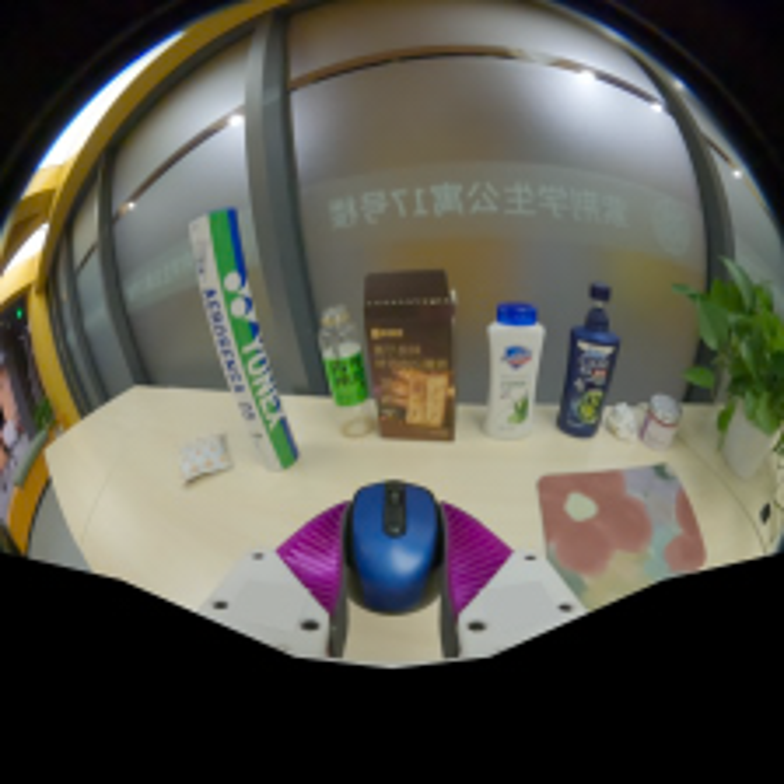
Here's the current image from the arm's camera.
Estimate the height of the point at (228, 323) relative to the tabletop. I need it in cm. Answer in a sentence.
It's 24.2 cm up.

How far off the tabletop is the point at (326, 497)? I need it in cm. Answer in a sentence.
It's 0.0 cm up.

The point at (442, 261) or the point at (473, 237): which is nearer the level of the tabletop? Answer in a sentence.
It's the point at (442, 261).

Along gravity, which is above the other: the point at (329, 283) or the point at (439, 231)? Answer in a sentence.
It's the point at (439, 231).

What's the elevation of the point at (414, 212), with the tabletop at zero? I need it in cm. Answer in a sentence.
It's 34.4 cm up.

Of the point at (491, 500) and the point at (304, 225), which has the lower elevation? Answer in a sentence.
It's the point at (491, 500).

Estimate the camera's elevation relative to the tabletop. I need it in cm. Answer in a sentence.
It's 30.9 cm up.

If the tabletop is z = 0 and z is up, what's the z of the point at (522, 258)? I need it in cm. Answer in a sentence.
Its height is 25.0 cm.

